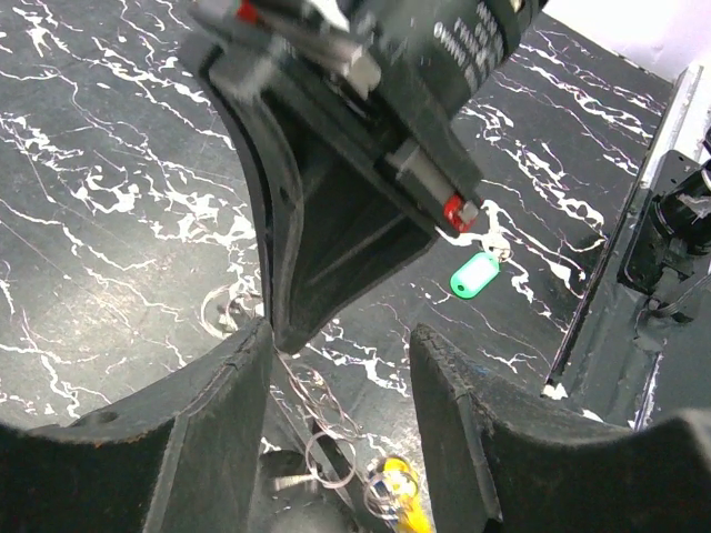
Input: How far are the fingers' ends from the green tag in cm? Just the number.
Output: 24.5
